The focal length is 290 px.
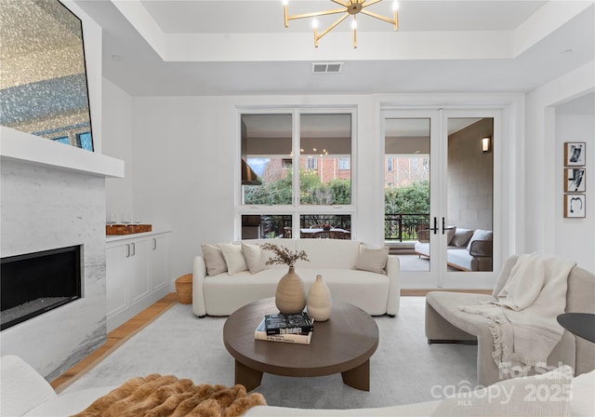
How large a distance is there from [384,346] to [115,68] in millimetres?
4033

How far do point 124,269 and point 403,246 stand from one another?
3638 millimetres

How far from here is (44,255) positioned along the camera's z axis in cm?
206

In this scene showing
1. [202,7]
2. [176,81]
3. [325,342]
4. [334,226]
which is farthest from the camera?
[334,226]

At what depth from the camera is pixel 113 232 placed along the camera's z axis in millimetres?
3234

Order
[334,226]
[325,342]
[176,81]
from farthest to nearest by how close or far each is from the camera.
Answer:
[334,226], [176,81], [325,342]

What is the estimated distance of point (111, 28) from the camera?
8.45ft

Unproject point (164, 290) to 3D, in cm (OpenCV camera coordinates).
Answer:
(-182, 112, 397)

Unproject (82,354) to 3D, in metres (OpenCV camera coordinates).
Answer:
(-1.70, 1.15, 2.30)

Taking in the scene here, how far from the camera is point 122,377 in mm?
2031

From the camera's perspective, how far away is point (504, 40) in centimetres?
310

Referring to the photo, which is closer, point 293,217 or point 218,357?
point 218,357

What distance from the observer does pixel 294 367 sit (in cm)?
153

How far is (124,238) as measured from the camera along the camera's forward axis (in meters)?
3.03

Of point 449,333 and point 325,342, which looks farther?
point 449,333

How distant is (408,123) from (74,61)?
394cm

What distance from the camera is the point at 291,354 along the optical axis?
5.44 ft

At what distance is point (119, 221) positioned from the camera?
3.89 meters

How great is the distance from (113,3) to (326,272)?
3165 millimetres

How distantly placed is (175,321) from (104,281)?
811 mm

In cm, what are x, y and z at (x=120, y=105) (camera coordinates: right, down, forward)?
(-238, -138, 392)

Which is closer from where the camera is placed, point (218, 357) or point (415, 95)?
point (218, 357)

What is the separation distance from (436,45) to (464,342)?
9.67 ft
